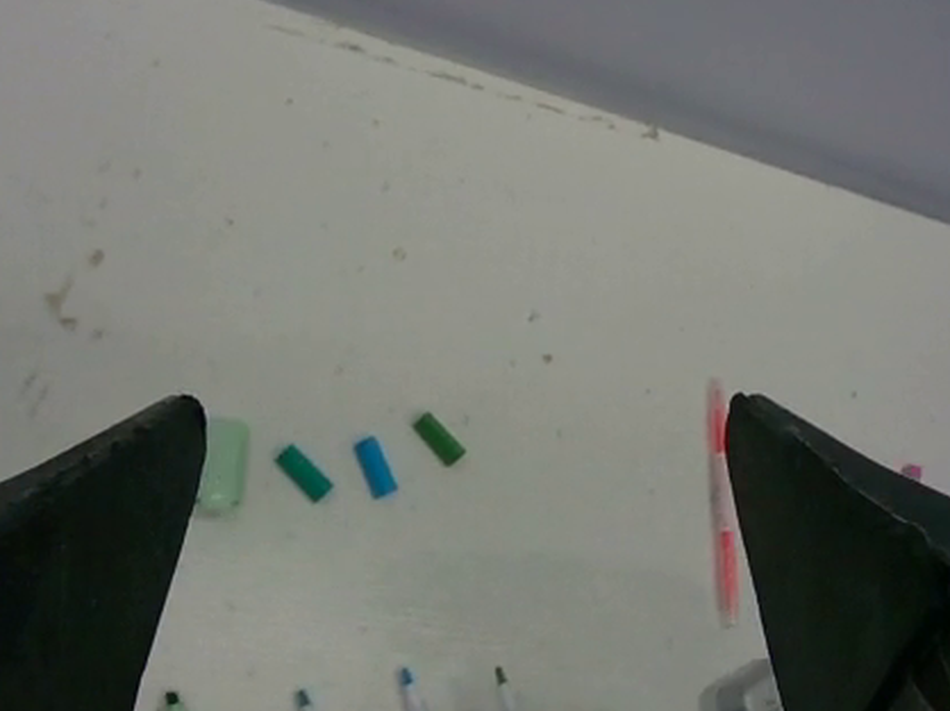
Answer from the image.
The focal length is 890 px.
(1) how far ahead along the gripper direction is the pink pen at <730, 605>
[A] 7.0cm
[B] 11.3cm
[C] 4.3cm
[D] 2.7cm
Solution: B
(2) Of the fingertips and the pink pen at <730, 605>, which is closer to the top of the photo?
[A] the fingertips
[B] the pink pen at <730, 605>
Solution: A
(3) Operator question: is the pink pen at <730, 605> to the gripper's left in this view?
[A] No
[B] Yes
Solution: A
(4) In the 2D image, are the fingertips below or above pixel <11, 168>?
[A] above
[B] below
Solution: B
